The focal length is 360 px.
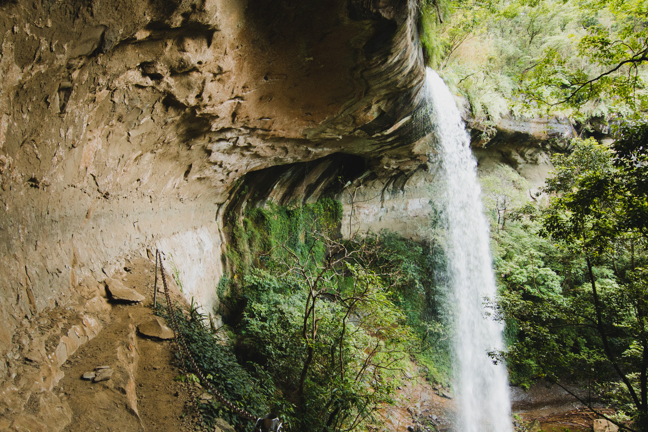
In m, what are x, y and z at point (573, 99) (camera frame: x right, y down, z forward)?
(4.42, -2.06, 6.67)

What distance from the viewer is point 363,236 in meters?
14.0

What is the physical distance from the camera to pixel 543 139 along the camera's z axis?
1533 centimetres

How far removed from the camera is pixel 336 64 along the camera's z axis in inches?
233

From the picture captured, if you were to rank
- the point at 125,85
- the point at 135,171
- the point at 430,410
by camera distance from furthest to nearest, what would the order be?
the point at 430,410, the point at 135,171, the point at 125,85

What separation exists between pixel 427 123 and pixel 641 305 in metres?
6.49

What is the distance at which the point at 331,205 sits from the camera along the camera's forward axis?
1420 centimetres

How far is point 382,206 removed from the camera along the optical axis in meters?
15.3

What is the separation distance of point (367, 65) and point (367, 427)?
655 cm

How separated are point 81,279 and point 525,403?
41.5ft

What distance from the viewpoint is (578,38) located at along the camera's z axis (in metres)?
16.0

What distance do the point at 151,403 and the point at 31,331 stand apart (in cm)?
129

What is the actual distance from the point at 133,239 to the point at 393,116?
6.18m

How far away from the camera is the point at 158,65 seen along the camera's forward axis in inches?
165

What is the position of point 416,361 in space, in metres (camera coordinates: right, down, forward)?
(2.98, 4.75, 11.57)

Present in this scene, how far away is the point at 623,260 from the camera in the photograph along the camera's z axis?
11.6 meters

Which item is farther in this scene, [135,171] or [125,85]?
[135,171]

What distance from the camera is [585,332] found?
11965 mm

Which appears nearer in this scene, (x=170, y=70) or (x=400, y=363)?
(x=170, y=70)

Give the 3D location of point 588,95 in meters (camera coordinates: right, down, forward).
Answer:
(4.52, -2.05, 6.45)

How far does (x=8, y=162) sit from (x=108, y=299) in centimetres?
219

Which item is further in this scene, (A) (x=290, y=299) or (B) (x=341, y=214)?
(B) (x=341, y=214)

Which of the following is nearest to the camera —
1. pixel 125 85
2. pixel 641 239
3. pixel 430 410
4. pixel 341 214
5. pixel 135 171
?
pixel 125 85
